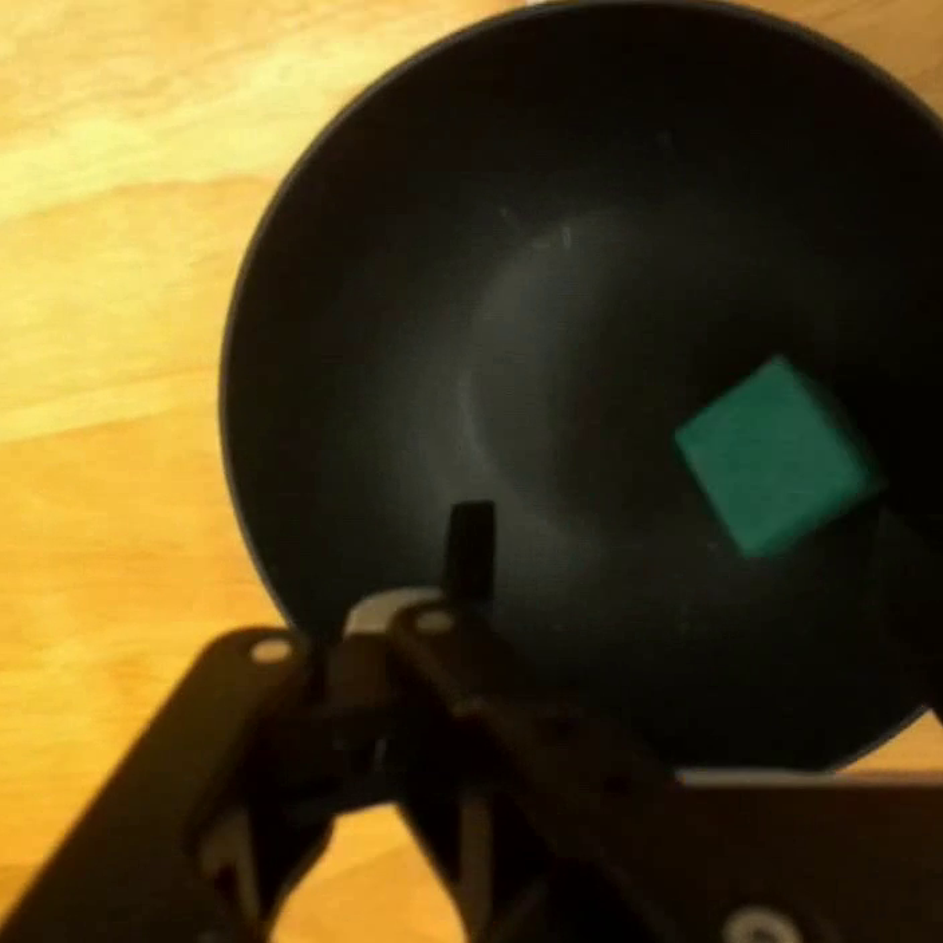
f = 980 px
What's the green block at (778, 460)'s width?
About 3.5 cm.
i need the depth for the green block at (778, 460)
I'd estimate 22.6 cm.
